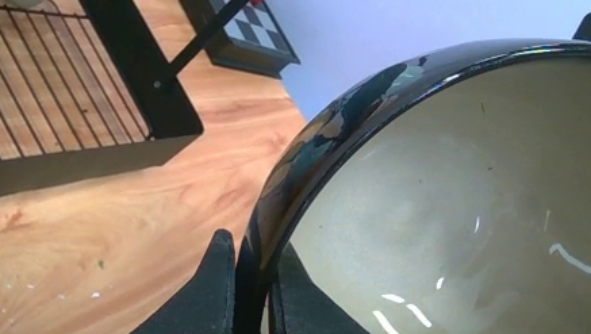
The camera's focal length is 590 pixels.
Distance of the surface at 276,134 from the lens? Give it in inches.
The surface at 276,134 lies at roughly 28.6 in from the camera.
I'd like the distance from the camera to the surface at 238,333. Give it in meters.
The surface at 238,333 is at a depth of 0.111 m.
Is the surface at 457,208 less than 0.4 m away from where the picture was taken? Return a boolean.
True
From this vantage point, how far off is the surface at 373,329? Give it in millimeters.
The surface at 373,329 has a depth from the camera of 160 mm.
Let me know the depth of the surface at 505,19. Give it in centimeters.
Seen from the camera, the surface at 505,19 lies at a depth of 74.4 cm.
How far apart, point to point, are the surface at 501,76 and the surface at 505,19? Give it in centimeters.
The surface at 501,76 and the surface at 505,19 are 66.9 cm apart.
